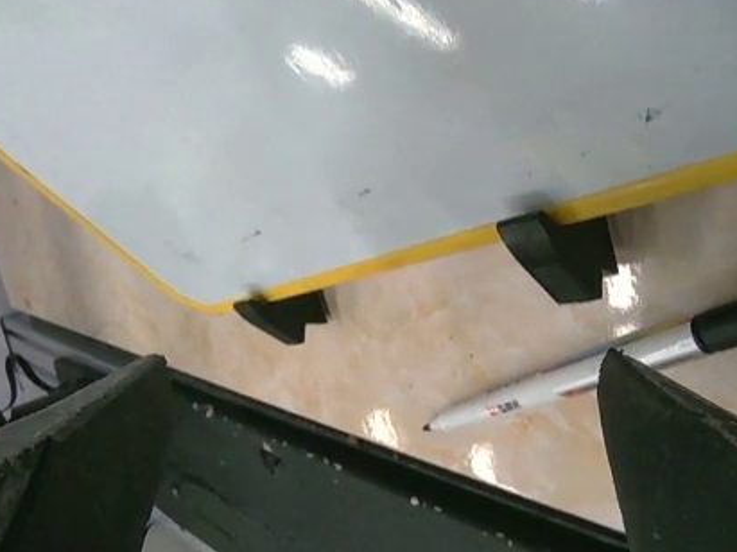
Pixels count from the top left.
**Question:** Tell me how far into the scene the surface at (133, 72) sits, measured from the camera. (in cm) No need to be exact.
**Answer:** 21 centimeters

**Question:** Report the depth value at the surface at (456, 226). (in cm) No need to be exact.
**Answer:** 19 centimeters

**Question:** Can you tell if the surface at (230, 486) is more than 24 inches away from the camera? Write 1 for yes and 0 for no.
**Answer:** 0

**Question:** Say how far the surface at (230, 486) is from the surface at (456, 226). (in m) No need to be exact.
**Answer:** 0.31 meters

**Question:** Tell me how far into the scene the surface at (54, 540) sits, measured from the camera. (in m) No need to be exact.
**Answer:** 0.10 meters

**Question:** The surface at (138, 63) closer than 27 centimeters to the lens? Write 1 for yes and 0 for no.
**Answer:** 1

